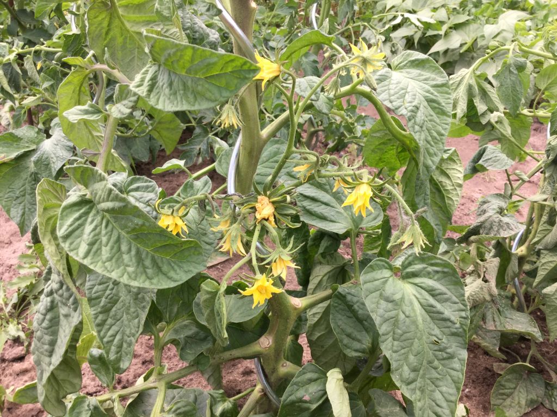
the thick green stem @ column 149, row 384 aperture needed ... 1 centimeter
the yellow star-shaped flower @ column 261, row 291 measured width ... 3 centimeters
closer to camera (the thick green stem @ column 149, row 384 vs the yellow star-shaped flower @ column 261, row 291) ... the yellow star-shaped flower
